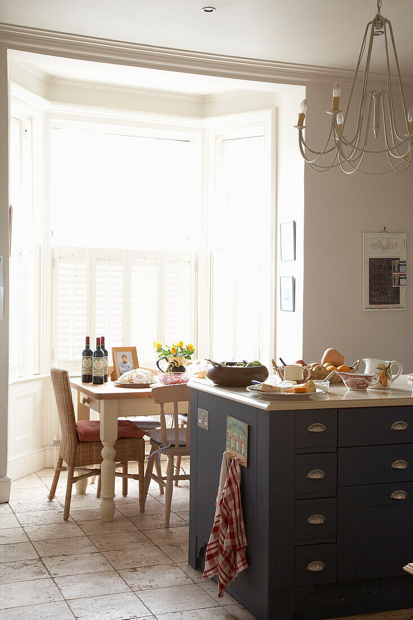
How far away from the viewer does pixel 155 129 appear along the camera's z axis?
5.29 meters

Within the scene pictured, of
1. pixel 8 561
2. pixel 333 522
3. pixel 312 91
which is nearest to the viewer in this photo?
pixel 333 522

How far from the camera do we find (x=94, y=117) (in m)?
5.12

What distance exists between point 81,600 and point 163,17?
10.7ft

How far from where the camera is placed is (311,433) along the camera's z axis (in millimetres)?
2471

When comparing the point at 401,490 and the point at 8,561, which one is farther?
the point at 8,561

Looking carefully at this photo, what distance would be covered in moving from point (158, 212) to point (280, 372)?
2.68 metres

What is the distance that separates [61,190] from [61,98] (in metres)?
0.73

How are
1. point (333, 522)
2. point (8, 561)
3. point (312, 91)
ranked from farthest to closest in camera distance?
point (312, 91) > point (8, 561) > point (333, 522)

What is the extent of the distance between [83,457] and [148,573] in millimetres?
1058

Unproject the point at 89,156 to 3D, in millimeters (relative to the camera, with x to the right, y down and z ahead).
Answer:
(-975, -1277, 5164)

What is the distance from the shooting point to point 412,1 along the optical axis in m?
3.63

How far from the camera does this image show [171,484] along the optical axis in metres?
3.83

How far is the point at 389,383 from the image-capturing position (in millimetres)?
2795

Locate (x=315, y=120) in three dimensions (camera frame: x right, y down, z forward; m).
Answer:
(0.82, -1.43, 4.67)

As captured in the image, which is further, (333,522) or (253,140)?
(253,140)

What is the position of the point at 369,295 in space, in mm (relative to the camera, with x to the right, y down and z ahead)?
(1249, -115, 4762)

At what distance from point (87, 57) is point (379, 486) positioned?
3.34m

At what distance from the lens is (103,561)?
3.18 m

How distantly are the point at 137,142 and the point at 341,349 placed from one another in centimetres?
243

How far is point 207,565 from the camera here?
262 cm

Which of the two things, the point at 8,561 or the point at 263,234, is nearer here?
the point at 8,561

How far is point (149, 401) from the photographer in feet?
13.0
